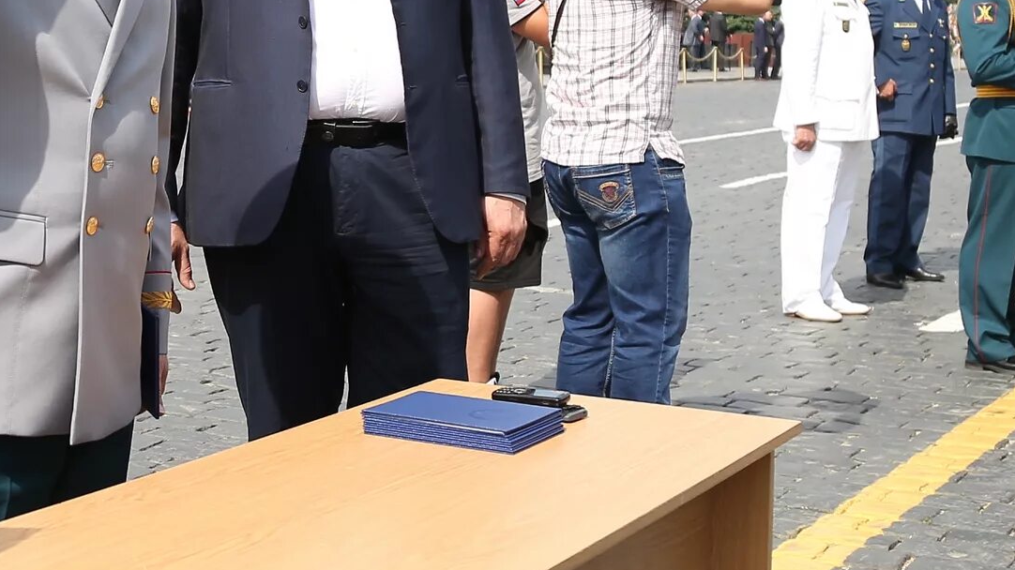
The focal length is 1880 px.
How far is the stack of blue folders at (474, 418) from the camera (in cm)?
312.5
